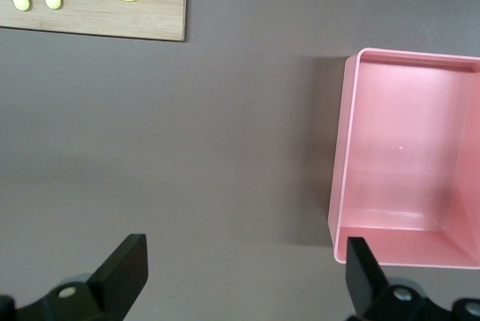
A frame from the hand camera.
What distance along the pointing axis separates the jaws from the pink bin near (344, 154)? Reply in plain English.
About 33.8 cm, forward only.
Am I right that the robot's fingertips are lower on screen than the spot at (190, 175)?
Yes.
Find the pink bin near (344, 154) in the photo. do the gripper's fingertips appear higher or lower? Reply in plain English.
In the photo, the gripper's fingertips appear lower than the pink bin near (344, 154).
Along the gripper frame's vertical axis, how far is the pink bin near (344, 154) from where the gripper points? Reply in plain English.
Move 3.2 cm down.
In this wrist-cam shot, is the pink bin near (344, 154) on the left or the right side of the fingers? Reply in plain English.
For the pink bin near (344, 154), it's right.
